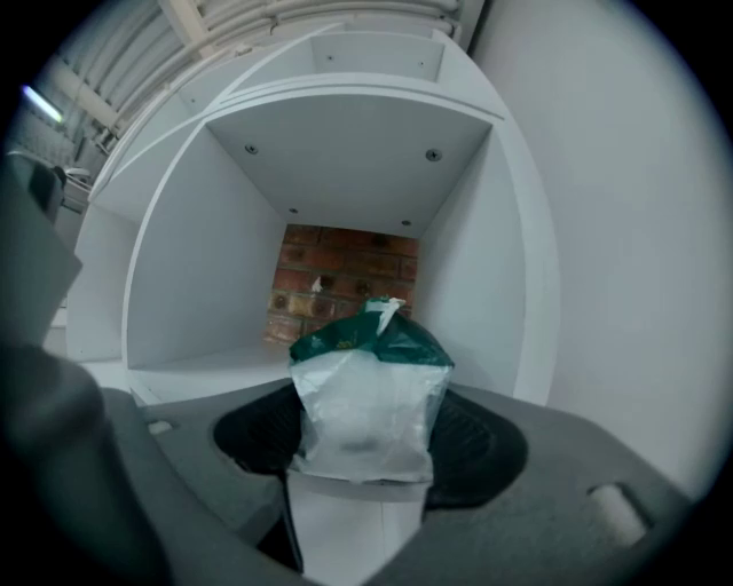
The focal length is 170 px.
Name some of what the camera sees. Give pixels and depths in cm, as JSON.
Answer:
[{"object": "rough red brick back wall", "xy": [338, 275], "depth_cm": 39.7}]

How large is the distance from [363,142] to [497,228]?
13.5 centimetres

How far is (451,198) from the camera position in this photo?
0.172 meters

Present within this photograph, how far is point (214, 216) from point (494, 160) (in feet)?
0.882

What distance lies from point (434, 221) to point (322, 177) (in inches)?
6.43

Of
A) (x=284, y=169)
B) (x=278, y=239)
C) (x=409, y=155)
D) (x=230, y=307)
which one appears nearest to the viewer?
(x=409, y=155)

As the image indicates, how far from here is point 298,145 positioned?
5.34 inches

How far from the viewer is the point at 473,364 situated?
107 millimetres

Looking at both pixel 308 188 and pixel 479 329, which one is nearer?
pixel 479 329

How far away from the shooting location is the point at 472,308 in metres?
0.121

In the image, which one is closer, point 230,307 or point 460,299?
point 460,299

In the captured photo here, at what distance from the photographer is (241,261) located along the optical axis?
206 mm

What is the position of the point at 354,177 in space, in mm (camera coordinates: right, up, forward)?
(-15, 132, 180)

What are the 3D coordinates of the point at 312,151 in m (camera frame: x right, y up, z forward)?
(-0.056, 0.143, 0.143)

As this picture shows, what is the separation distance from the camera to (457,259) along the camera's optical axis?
15.4cm

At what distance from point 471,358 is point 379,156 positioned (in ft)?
0.644

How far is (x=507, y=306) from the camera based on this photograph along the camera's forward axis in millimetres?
82

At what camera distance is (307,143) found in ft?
0.436
